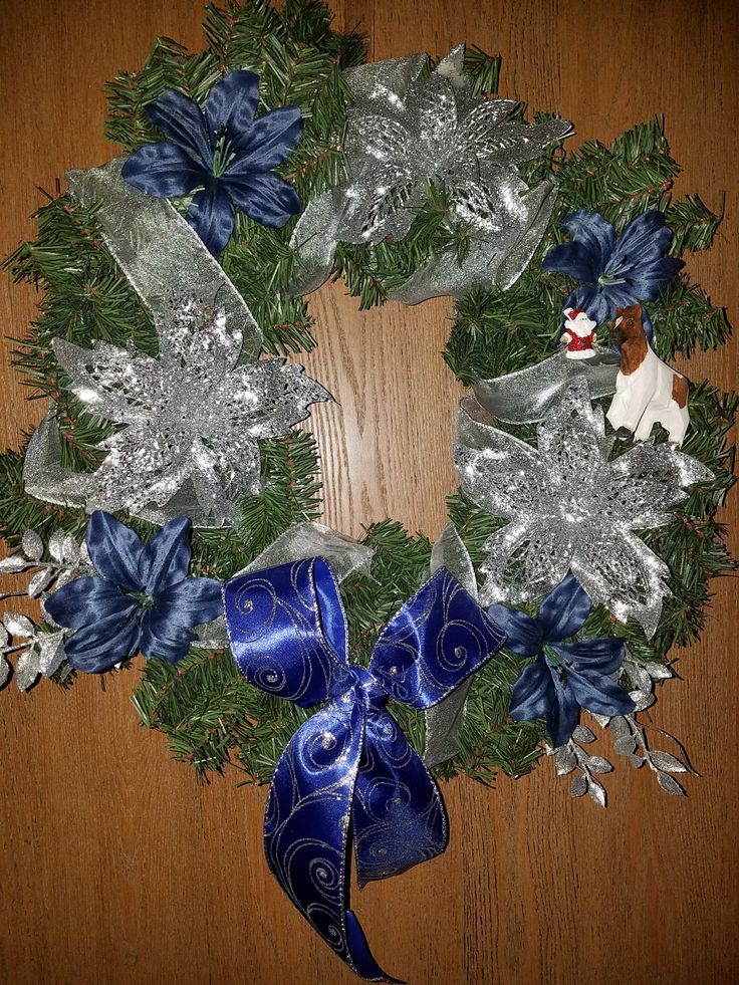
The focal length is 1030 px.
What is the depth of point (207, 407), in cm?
74.9
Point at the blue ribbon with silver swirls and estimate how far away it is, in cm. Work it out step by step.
Pixel: (350, 732)
Opposite edges: (329, 566), (350, 967)
Size in pixels = sqrt((350 - 329)^2 + (967 - 566)^2) = 402 px
Real size ≈ 29.0 cm
Distance = focal length * real size / size in pixels = 1030 * 29.0 / 402 = 74.3 cm
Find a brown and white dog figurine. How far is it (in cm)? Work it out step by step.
Pixel: (645, 385)
Opposite edges: (622, 308), (677, 444)
Size in pixels = sqrt((677 - 622)^2 + (444 - 308)^2) = 147 px
Real size ≈ 10.8 cm
Distance = focal length * real size / size in pixels = 1030 * 10.8 / 147 = 75.7 cm
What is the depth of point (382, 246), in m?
0.773
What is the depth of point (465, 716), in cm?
79.4
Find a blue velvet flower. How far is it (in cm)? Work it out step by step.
Pixel: (219, 158)
Opposite edges: (147, 144), (291, 186)
Size in pixels = sqrt((291 - 147)^2 + (186 - 144)^2) = 150 px
Real size ≈ 10.9 cm
Distance = focal length * real size / size in pixels = 1030 * 10.9 / 150 = 74.8 cm
